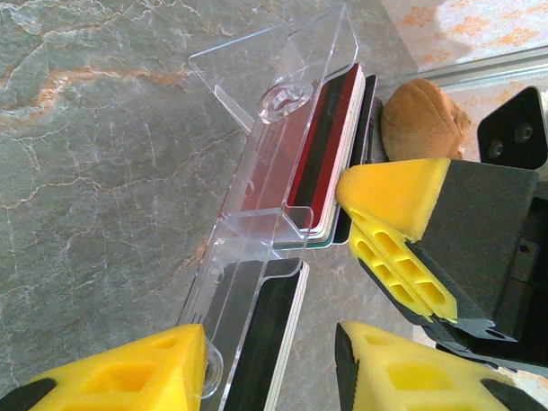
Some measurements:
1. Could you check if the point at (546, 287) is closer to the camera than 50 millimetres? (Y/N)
N
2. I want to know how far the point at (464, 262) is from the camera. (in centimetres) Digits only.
11
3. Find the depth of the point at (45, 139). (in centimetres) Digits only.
14
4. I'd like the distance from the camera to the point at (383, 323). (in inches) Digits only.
20
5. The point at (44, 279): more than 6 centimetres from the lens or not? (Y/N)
Y
